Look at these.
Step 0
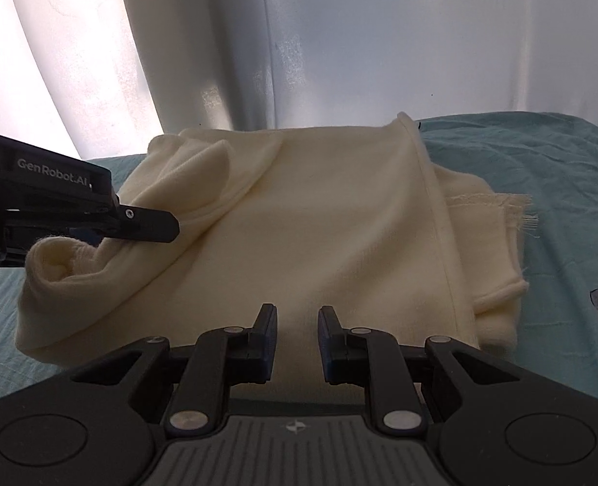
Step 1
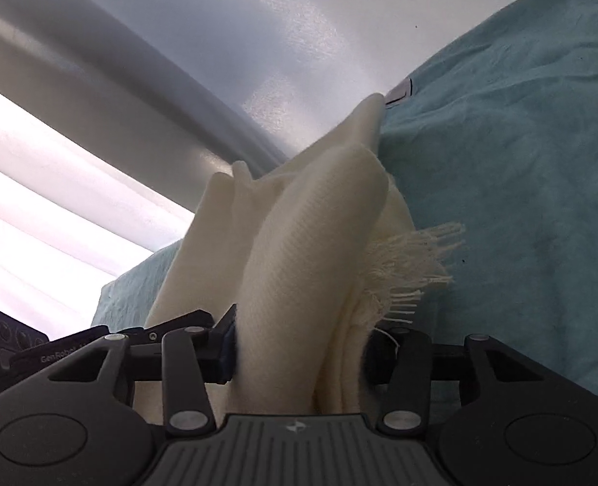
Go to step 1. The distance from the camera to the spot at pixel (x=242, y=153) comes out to 0.422 meters.
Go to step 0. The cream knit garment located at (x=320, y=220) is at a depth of 0.225 meters.
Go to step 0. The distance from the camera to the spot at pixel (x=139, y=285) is 0.173 meters.
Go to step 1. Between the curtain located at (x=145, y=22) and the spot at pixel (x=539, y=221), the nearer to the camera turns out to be the spot at pixel (x=539, y=221).
